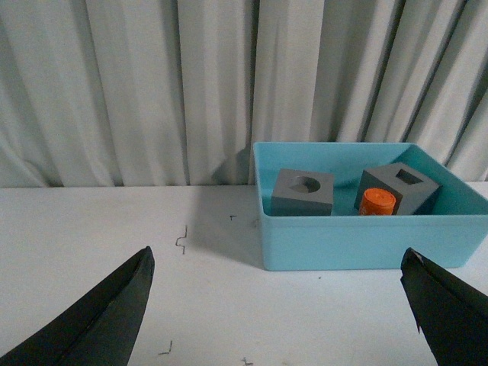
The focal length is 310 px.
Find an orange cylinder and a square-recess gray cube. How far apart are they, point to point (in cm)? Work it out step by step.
Orange cylinder: at (378, 201), depth ≈ 44.9 cm
Square-recess gray cube: at (302, 194), depth ≈ 44.0 cm
Difference across the image ≈ 11.5 cm
Depth difference = 44.9 - 44.0 = 0.9 cm
Straight-line distance = √(difference across the image² + depth difference²) = √(11.5² + 0.9²) = 11.5 cm
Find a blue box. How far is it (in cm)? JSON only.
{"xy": [343, 240], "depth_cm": 40.1}
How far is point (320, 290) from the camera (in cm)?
40.9
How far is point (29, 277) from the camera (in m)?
0.42
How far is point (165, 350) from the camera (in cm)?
33.6
